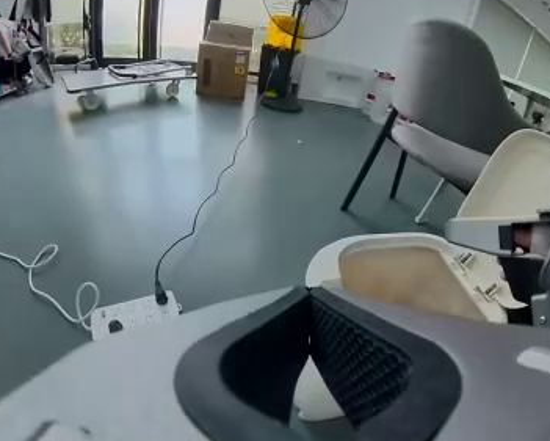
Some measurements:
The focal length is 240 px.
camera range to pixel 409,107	52.1 centimeters
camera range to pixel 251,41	207.4 centimeters
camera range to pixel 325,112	223.1 centimeters
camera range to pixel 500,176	25.4 centimeters
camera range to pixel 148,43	234.5 centimeters
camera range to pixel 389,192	121.0 centimeters
